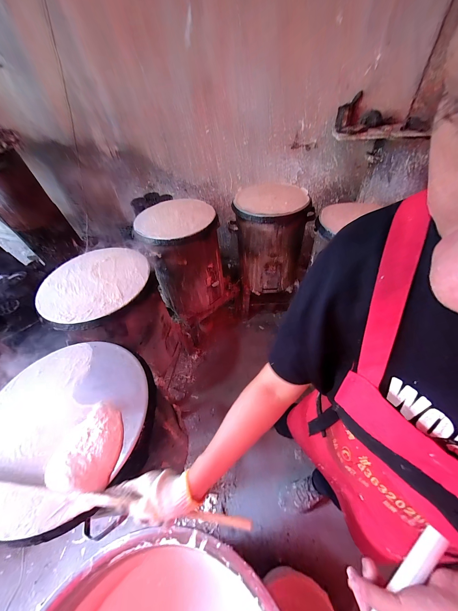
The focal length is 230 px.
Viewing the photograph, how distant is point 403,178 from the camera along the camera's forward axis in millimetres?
1218

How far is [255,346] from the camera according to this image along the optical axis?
5.319 ft

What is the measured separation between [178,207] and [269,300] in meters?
0.857

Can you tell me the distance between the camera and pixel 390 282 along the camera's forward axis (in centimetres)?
19.5

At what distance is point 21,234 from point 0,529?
2.049 metres

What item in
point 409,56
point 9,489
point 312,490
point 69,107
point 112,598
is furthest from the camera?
point 69,107

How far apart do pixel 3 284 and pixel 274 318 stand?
5.471 ft

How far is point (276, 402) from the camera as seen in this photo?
0.367 metres

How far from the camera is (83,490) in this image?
402 millimetres

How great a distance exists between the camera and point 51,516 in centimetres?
39.8

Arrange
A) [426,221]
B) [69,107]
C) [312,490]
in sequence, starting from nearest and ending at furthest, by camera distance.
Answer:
1. [426,221]
2. [312,490]
3. [69,107]

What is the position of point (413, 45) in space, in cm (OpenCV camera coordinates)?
(95.4, -134.8, 117.6)

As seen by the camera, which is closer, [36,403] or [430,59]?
[36,403]

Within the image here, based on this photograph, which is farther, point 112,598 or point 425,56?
point 425,56

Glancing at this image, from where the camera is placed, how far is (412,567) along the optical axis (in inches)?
10.18

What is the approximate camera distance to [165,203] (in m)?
1.184

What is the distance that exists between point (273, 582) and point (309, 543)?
29.5 cm

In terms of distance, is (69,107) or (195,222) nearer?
(195,222)

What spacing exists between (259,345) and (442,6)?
197.6cm

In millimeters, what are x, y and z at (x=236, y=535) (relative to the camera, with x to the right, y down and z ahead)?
(33, 978, 964)

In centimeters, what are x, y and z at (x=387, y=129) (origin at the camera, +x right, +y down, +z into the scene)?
(79.9, -88.8, 114.7)

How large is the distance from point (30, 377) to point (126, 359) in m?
0.232

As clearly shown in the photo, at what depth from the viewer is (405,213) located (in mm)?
188
